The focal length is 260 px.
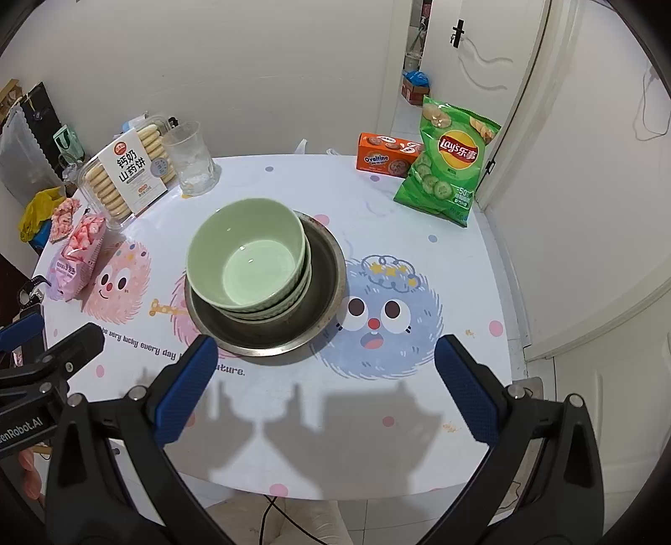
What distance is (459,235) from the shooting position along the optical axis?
35.8 centimetres

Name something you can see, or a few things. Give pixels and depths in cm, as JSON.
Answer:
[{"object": "round steel basin", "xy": [323, 289], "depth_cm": 28.2}, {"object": "stacked pale green ceramic bowls", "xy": [248, 260], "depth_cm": 25.8}, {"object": "open doorway", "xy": [414, 84], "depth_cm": 185.8}]

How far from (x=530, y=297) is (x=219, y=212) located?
124.8 cm

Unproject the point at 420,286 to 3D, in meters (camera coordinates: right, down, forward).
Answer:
(0.122, 0.029, 0.316)

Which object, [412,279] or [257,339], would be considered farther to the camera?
[412,279]

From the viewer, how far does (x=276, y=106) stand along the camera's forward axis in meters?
0.859

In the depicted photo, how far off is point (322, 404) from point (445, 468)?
0.169 m

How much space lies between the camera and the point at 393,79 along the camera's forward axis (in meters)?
0.740

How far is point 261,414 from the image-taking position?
0.777ft

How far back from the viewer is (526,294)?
0.922 metres

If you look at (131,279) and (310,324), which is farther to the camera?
(131,279)

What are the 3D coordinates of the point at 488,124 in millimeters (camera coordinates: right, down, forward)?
(246, -209, 288)

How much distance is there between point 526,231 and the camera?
0.934 metres

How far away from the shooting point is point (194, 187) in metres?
0.387

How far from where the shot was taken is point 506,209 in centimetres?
108.7

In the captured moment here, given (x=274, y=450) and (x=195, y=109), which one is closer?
(x=274, y=450)

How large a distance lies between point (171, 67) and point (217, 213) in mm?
970

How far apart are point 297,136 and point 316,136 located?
0.271ft
